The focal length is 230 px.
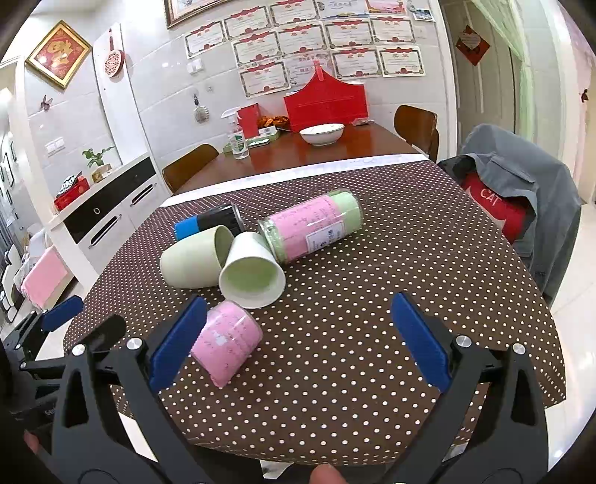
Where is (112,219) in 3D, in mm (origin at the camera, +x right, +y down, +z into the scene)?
(-1114, -60, 1033)

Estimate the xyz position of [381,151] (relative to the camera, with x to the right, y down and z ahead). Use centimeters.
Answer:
(24.3, -23.3, 62.3)

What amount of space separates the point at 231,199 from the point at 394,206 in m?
0.379

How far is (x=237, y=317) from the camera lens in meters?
0.193

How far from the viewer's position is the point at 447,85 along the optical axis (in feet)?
3.304

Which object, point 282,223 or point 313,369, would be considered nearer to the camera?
point 313,369

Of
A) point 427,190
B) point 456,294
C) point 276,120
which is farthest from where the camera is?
point 276,120

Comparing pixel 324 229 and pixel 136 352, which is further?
pixel 324 229

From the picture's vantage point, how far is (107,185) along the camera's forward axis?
3.278 ft

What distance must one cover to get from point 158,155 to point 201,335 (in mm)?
1710

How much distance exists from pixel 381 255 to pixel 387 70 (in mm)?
1281

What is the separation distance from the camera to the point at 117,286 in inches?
13.79

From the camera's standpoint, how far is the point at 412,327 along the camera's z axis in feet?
0.279

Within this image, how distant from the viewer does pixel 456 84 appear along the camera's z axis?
1564 millimetres

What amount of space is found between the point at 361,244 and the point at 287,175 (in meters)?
0.345

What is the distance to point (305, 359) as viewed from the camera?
0.648 feet

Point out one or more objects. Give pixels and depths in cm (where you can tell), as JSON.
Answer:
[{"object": "pink cup", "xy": [227, 343], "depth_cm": 17.5}, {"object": "pale green cup", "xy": [194, 259], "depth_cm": 26.6}, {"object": "grey jacket", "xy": [522, 186]}]

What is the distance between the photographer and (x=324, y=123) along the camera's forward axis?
108.7 centimetres
